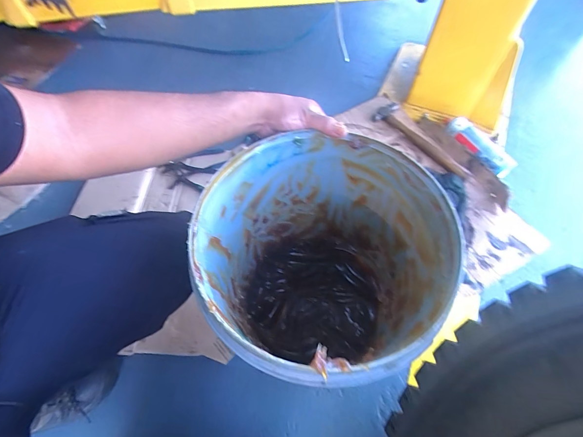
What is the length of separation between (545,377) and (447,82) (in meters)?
0.883

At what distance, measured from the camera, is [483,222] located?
76.1 cm

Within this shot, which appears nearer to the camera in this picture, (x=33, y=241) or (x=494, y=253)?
(x=33, y=241)

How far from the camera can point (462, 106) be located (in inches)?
38.15

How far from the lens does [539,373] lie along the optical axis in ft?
0.993

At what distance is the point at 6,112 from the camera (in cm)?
24.8

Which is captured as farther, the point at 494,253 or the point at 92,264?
the point at 494,253

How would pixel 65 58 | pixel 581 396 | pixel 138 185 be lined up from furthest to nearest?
pixel 65 58 > pixel 138 185 > pixel 581 396

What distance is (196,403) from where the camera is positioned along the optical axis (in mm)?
576

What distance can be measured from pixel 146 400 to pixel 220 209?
450 mm

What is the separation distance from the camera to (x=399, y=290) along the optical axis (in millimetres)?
480

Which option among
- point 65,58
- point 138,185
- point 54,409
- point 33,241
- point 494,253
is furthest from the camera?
point 65,58

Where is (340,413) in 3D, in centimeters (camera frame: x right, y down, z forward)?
(9.1, 36.2, 54.5)

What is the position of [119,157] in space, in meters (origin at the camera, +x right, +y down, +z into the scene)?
(-0.197, -0.070, 0.333)

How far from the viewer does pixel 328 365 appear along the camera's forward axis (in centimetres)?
25.4

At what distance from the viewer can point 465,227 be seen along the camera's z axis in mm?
751

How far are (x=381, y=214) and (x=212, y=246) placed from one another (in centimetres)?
28.1

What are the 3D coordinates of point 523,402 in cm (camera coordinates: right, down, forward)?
(24.1, 19.2, 30.7)

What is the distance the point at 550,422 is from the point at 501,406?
0.041 m

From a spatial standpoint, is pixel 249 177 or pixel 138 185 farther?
pixel 138 185

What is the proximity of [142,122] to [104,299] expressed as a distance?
0.857 ft

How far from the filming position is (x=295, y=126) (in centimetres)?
40.2

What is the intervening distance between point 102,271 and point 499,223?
34.52 inches
